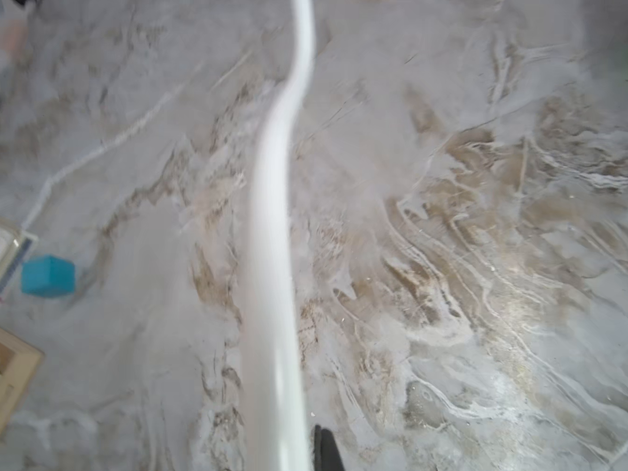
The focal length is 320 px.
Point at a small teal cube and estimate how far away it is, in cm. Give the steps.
Pixel: (47, 274)
Edges: (48, 255), (48, 297)
Size in pixels = 297 − 255 = 42 px
Real size ≈ 3.9 cm
Distance from the camera = focal length × real size ÷ size in pixels = 320 × 3.9 ÷ 42 = 29.7 cm
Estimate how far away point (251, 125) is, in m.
0.333
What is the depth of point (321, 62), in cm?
34.3
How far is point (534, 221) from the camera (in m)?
0.273
